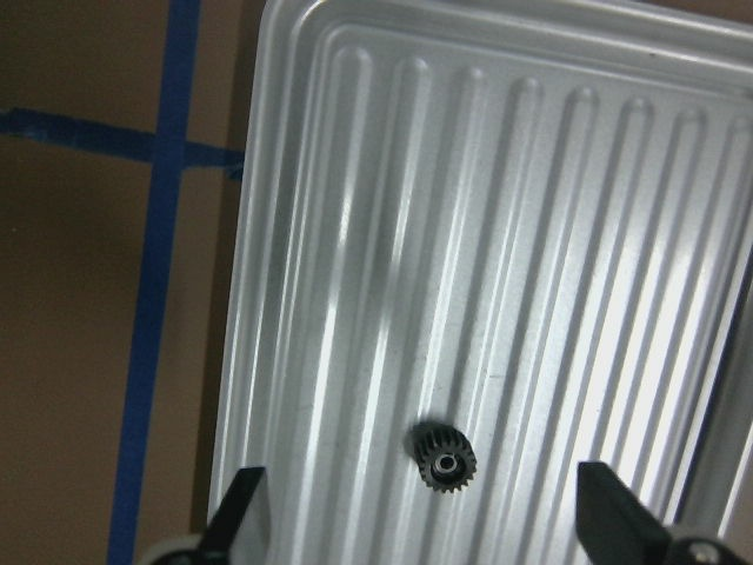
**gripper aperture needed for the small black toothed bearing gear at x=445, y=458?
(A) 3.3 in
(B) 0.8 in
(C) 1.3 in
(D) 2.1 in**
(B) 0.8 in

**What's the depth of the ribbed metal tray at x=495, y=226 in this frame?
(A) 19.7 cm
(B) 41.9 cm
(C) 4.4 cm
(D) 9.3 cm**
(A) 19.7 cm

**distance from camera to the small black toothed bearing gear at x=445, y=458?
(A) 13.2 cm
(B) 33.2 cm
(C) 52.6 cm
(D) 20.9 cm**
(D) 20.9 cm

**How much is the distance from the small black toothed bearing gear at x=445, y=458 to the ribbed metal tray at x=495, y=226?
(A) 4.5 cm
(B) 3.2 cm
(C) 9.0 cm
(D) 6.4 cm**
(C) 9.0 cm

